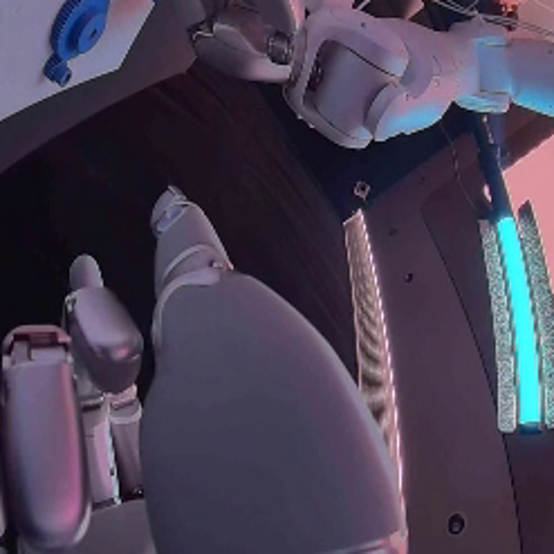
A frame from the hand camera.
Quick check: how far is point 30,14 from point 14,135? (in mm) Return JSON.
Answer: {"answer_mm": 145}
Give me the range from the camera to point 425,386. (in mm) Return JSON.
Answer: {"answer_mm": 1453}
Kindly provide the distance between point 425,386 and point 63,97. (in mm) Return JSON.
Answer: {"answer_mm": 1656}
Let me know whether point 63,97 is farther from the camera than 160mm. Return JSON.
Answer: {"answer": true}
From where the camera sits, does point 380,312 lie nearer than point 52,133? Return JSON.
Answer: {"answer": false}
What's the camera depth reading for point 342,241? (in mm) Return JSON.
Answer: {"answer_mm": 2625}
